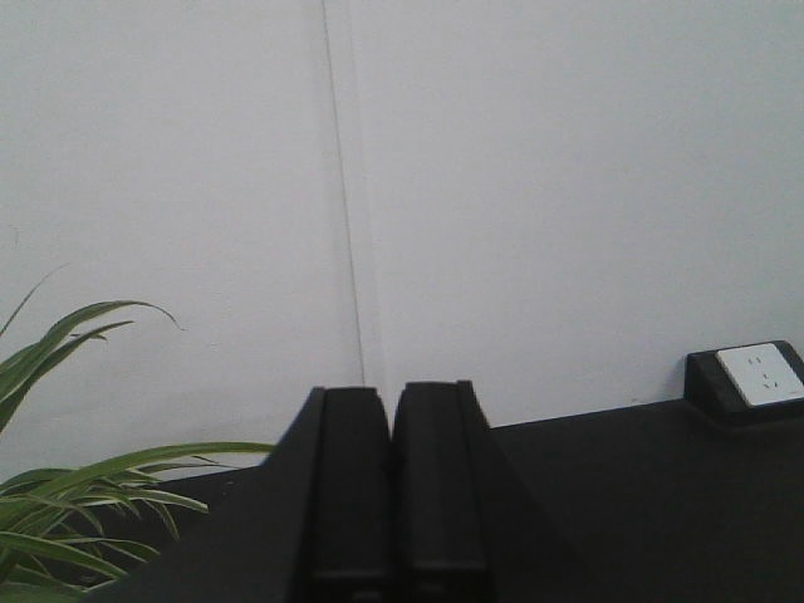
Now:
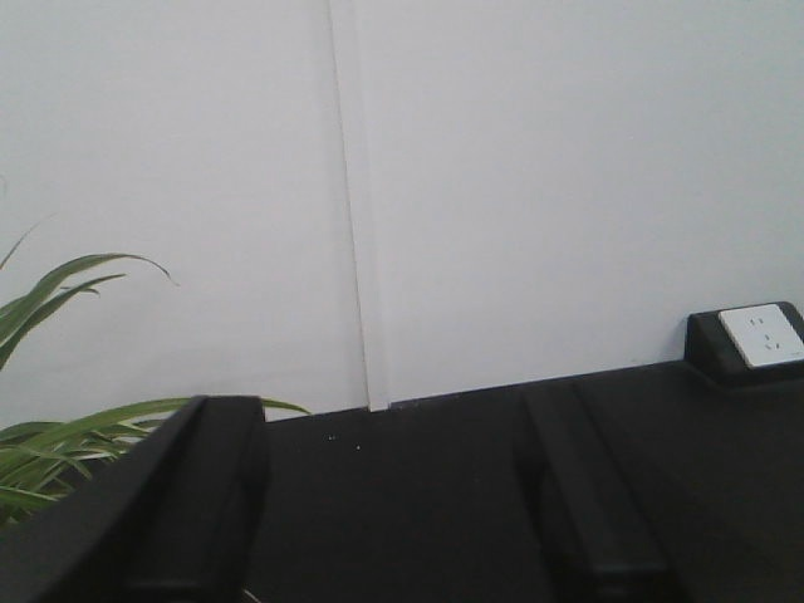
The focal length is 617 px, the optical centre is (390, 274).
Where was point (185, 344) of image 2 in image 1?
[190, 389]
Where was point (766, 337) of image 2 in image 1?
[765, 376]
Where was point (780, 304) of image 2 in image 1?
[777, 343]
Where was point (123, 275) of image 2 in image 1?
[131, 322]
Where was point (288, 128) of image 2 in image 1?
[291, 178]
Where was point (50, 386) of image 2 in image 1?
[57, 432]
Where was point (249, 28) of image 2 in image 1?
[254, 86]
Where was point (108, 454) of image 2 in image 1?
[116, 500]
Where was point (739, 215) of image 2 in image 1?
[732, 256]
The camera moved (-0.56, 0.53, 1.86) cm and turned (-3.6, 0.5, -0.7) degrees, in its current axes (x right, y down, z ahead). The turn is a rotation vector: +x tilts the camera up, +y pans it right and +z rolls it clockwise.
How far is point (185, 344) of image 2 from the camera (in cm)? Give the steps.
Match in image 1: (190, 389)
Lens distortion: small
Corrected for the turn = (190, 389) rotated by (3.6, -0.5, 0.7) degrees = (185, 347)
Shift in y = 347 - 344 = 3 px, too small to triangulate
Estimated depth: about 74.9 cm
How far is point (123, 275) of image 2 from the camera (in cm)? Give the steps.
Match in image 1: (131, 322)
Lens distortion: small
Corrected for the turn = (131, 322) rotated by (3.6, -0.5, 0.7) degrees = (125, 280)
Shift in y = 280 - 275 = 5 px, too small to triangulate
Estimated depth: about 70.8 cm
